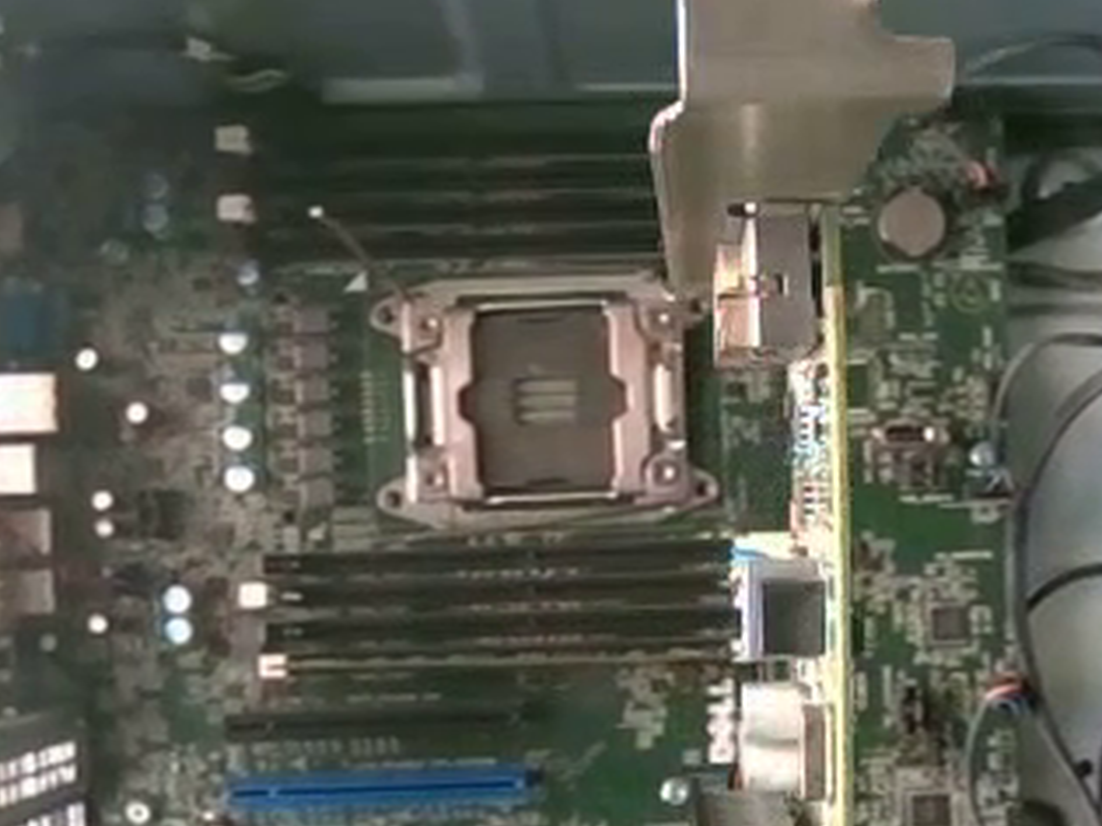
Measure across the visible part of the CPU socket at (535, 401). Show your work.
Actual size ≈ 8.3 cm
Edge pixels: (407, 406), (683, 396)
Size in pixels = √((683 − 407)² + (406 − 396)²) = 276 px
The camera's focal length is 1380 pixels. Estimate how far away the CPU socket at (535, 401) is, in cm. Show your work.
Depth = focal length × actual size / size in pixels = 1380 × 8.3 / 276 = 41.5 cm
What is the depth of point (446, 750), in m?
0.423
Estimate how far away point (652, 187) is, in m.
0.418
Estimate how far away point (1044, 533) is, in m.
0.436
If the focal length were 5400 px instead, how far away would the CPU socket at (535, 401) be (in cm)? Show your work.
Depth = focal length × actual size / size in pixels = 5400 × 8.3 / 276 = 162.4 cm
